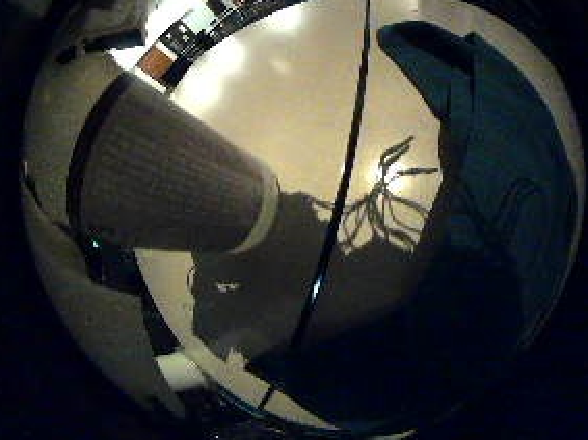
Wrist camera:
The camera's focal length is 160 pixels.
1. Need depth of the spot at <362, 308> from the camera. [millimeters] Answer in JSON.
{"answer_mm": 94}
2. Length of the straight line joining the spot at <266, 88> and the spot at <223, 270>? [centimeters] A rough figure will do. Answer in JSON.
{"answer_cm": 21}
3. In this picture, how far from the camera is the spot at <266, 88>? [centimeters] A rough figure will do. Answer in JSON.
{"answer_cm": 14}
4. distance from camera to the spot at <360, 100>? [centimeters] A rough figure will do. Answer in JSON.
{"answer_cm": 11}
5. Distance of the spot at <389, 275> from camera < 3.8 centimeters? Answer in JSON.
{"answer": false}
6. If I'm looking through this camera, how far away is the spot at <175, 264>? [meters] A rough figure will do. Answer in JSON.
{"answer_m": 0.19}
